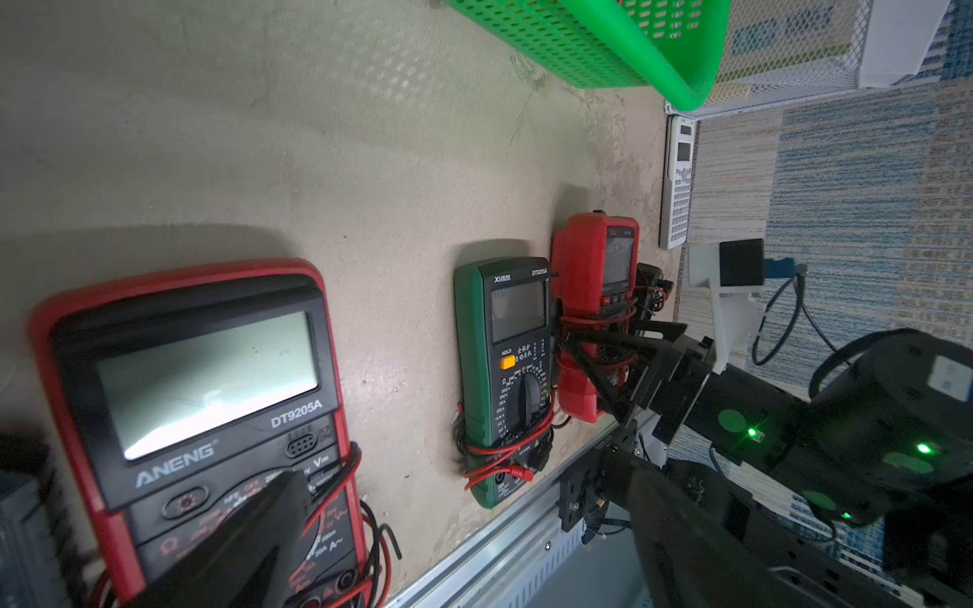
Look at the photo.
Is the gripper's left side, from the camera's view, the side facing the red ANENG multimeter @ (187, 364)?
yes
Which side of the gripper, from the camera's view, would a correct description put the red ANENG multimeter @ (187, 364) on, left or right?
left
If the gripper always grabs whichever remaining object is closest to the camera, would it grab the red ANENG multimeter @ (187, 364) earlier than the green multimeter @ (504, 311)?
yes
